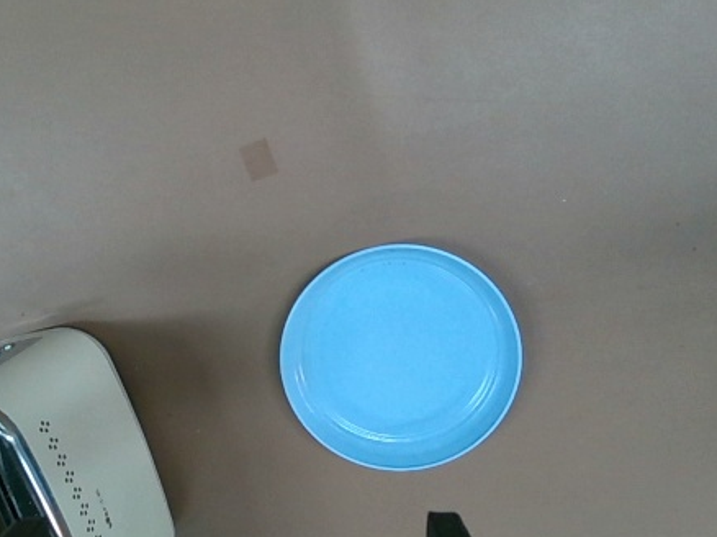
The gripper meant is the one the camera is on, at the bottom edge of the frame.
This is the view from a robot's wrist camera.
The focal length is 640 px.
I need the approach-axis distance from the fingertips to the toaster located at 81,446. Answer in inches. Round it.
11 in
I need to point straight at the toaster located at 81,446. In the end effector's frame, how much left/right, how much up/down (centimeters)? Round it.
left 14 cm; down 8 cm
